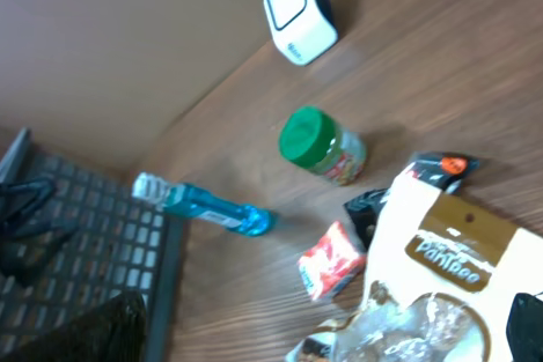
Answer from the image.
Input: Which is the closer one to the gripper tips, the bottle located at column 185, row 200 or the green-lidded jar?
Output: green-lidded jar
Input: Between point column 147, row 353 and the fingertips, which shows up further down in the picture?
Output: point column 147, row 353
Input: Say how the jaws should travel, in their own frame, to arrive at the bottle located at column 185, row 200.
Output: left by 16.6 cm / down by 13.8 cm / forward by 30.8 cm
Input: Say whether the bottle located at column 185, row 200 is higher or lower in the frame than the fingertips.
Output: higher
